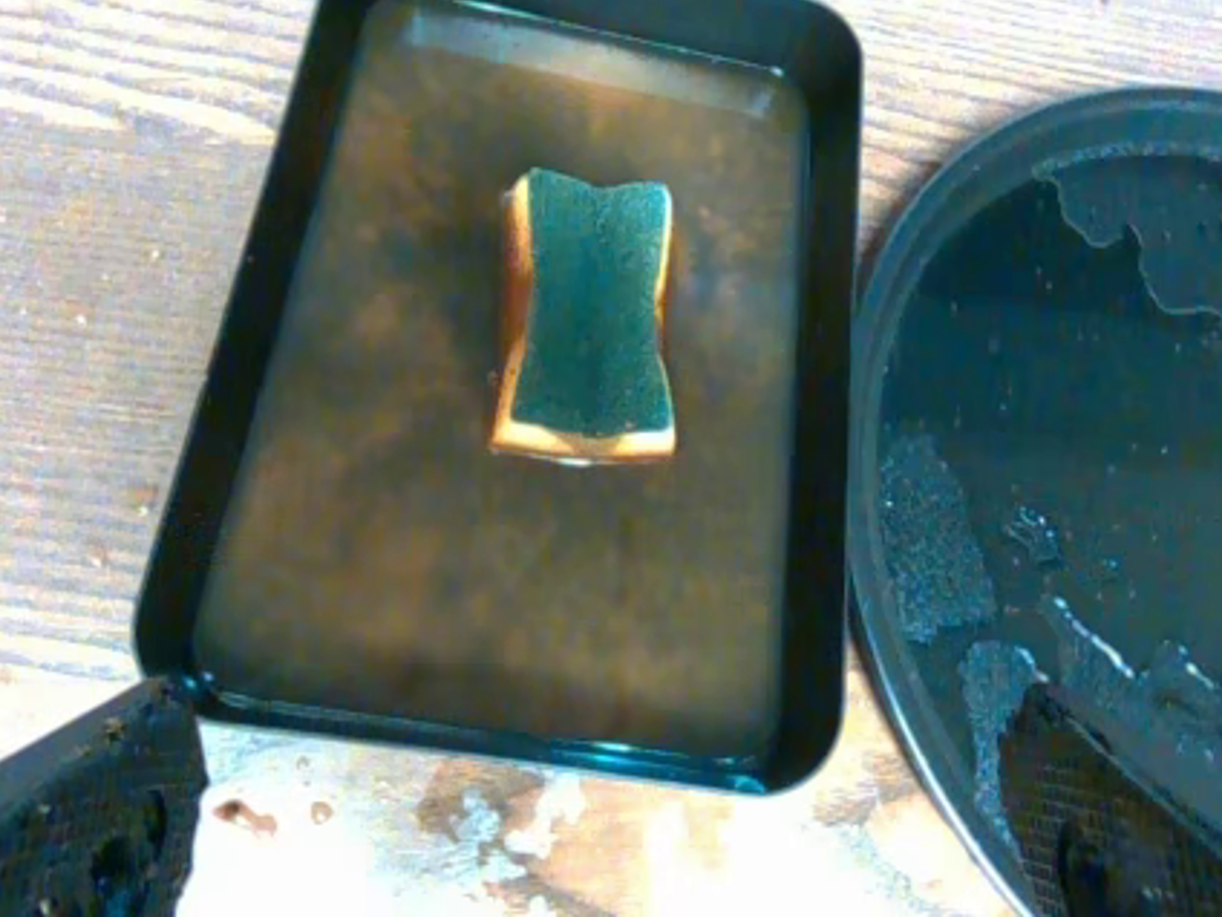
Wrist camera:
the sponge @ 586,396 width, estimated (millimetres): 52
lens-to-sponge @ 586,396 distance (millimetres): 280
